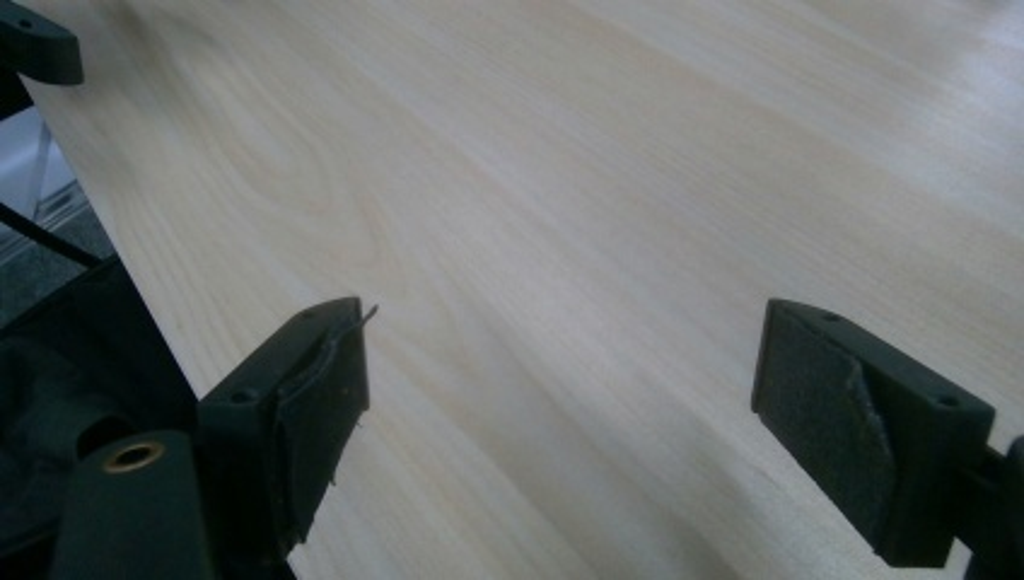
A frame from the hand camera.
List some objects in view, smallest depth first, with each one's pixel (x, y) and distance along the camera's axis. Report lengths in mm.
black plastic part: [136, 503], 64 mm
black plastic part: [274, 433], 78 mm
black plastic part: [889, 441], 83 mm
black plastic part: [35, 47], 165 mm

